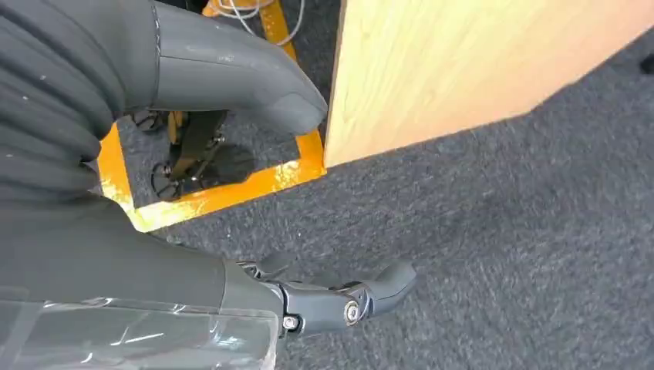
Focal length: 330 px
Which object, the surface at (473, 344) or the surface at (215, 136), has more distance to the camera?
The surface at (473, 344)
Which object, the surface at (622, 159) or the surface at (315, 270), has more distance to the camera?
The surface at (622, 159)
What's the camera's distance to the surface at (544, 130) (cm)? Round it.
86 cm
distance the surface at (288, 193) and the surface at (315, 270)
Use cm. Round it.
18 cm
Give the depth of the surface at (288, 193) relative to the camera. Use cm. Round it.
76 cm
